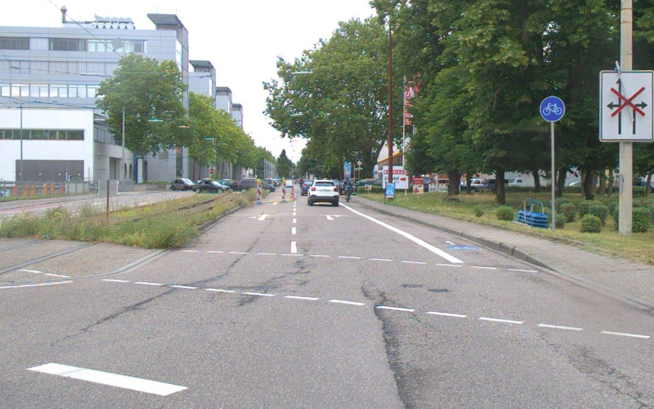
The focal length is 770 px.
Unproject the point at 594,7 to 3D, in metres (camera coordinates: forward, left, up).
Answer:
(32.93, -11.75, 8.23)

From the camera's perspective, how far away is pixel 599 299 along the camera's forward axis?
9.71 meters

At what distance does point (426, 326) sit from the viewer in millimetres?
7878

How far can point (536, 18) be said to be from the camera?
35620mm

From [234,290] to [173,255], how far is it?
17.2 ft

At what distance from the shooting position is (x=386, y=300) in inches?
373

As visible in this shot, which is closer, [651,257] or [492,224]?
[651,257]

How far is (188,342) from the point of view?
7.09 meters

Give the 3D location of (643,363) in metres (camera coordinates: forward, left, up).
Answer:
(6.27, -2.63, -1.26)

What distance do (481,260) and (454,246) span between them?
2530 millimetres

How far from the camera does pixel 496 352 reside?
6.69 m

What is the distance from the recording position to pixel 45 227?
20.8 m

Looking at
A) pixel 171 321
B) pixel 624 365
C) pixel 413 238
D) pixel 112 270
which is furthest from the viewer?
pixel 413 238

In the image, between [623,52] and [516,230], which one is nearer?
[516,230]

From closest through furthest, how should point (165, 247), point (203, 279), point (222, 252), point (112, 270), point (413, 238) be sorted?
point (203, 279), point (112, 270), point (222, 252), point (165, 247), point (413, 238)

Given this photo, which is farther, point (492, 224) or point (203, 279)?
point (492, 224)

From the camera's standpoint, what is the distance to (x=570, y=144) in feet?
126

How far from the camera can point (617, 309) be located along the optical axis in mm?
8968

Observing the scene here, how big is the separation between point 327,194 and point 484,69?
1269 centimetres

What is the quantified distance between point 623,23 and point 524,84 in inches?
218

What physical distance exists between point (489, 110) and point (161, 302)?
101 feet

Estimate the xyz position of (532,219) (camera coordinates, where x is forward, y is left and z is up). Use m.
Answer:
(22.14, -6.01, -0.43)

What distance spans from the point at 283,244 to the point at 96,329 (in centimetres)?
942
